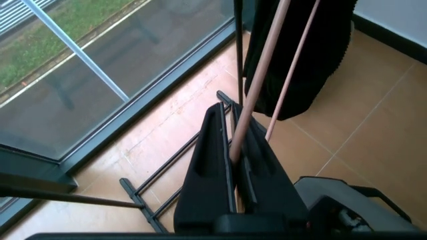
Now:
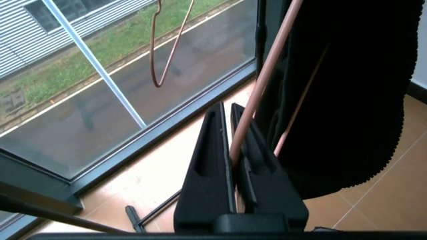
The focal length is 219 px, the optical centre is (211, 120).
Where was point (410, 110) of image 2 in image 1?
[385, 60]
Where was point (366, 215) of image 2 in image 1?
[344, 162]
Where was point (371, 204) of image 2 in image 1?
[348, 151]
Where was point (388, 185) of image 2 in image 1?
[364, 133]
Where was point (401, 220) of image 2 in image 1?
[373, 162]
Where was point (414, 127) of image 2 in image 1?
[388, 76]
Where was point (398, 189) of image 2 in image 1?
[372, 136]
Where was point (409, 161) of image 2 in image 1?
[383, 109]
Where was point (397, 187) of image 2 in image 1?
[372, 133]
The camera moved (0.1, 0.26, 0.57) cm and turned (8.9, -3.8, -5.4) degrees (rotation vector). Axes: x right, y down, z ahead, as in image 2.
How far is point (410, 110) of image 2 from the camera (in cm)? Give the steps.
Match in image 1: (385, 60)
Lens distortion: small
With the camera's turn undone = (385, 60) rotated by (-8.9, 3.8, 5.4) degrees = (409, 111)
Disparity in x = 409 − 410 = -1 px, too small to triangulate
Estimated depth ≈ 129.1 cm
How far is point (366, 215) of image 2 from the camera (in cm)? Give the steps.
Match in image 1: (344, 162)
Lens distortion: small
With the camera's turn undone = (344, 162) rotated by (-8.9, 3.8, 5.4) degrees = (365, 216)
Disparity in x = 365 − 366 = -1 px, too small to triangulate
Estimated depth ≈ 102.0 cm
